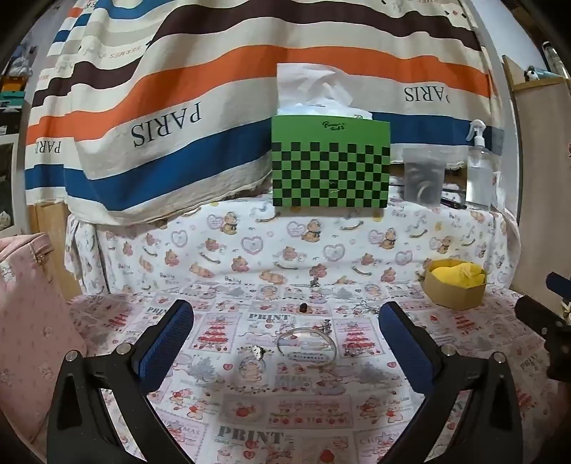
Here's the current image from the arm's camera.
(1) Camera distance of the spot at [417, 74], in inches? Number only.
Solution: 11.7
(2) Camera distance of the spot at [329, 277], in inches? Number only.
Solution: 14.3
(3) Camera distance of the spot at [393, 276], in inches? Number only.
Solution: 14.0
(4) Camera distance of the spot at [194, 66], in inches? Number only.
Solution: 9.9
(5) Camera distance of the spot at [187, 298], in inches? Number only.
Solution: 12.6
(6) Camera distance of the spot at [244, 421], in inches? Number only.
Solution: 5.2
